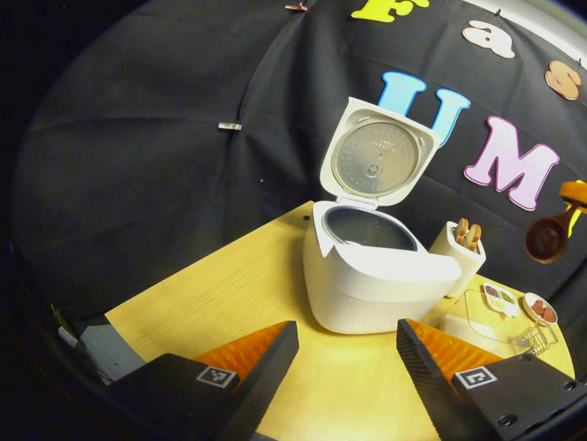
<question>Which has the larger depth value, the point at x=221, y=310 or the point at x=313, y=352?</question>
<answer>point at x=221, y=310</answer>
<question>Need the camera-distance difference: the point at x=253, y=327 minus the point at x=325, y=366. In inches, please. Digits only.</question>
<answer>2.1</answer>
<question>checking depth order, the point at x=220, y=310 or the point at x=207, y=252 nearer the camera?</question>
<answer>point at x=220, y=310</answer>
<question>how far is it the point at x=220, y=310 to the point at x=313, y=352
In inches, please. Digits only.</question>
<answer>7.0</answer>
